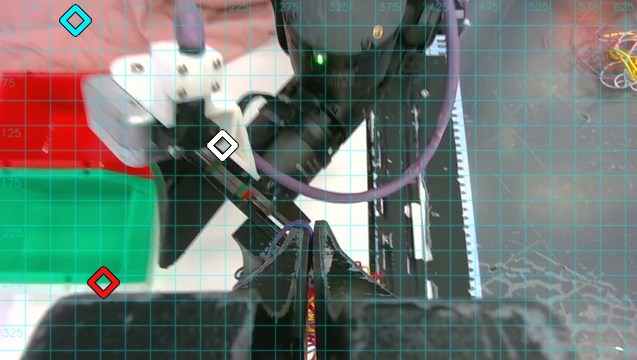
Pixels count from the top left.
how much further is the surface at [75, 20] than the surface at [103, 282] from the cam 11.3 centimetres farther.
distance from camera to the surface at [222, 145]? It's roughly 17.1 centimetres from the lens.
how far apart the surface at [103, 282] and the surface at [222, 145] Around 29.3 centimetres, point to point.
